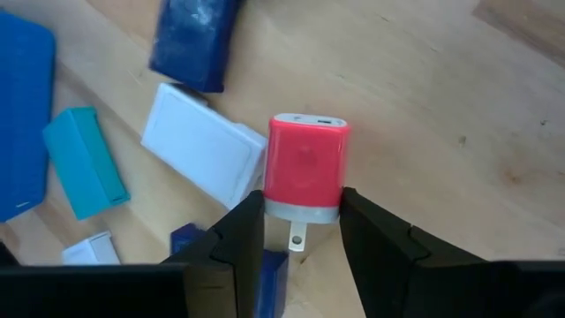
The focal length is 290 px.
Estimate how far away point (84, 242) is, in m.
0.18
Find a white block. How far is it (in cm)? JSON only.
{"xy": [210, 147], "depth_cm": 12.9}
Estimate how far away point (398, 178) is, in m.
0.11
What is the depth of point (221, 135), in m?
0.13
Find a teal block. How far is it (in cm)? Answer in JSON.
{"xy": [77, 148], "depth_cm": 17.0}
